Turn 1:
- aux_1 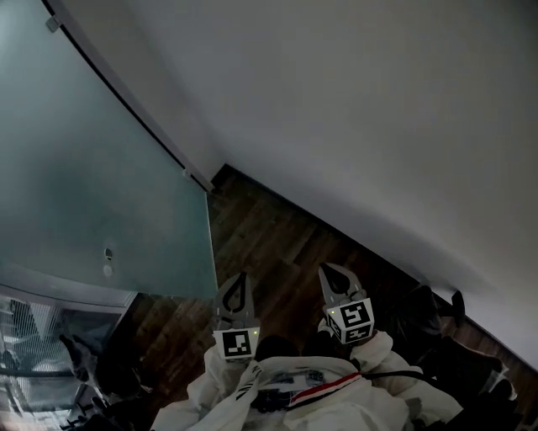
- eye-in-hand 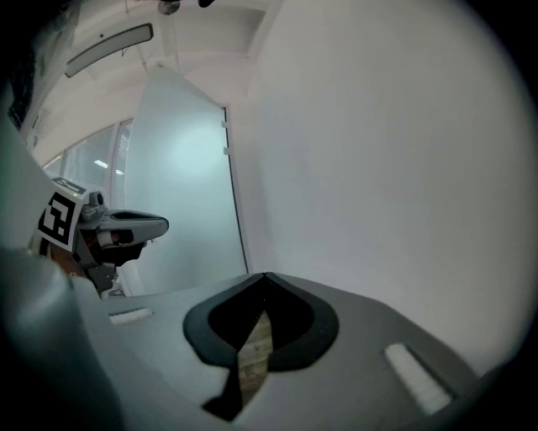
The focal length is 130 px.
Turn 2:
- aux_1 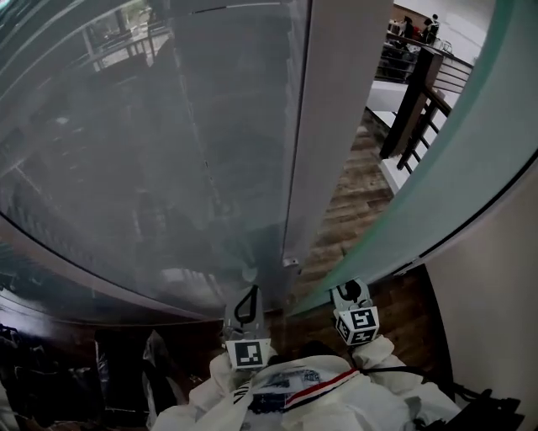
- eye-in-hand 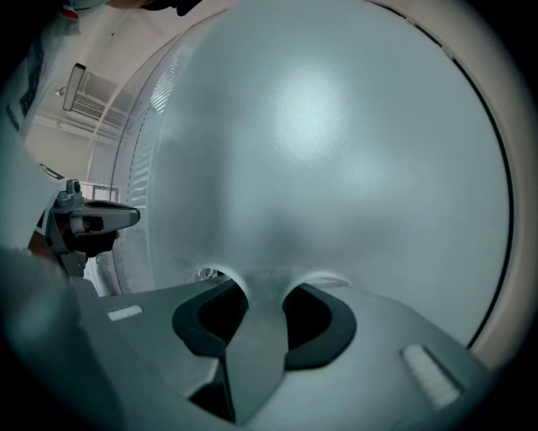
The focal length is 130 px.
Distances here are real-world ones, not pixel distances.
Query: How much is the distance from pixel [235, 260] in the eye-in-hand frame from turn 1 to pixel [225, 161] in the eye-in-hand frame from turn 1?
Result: 883 mm.
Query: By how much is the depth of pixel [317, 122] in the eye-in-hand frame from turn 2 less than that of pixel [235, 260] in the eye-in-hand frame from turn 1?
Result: 896 mm.
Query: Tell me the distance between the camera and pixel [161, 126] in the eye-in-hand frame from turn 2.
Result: 195 mm.
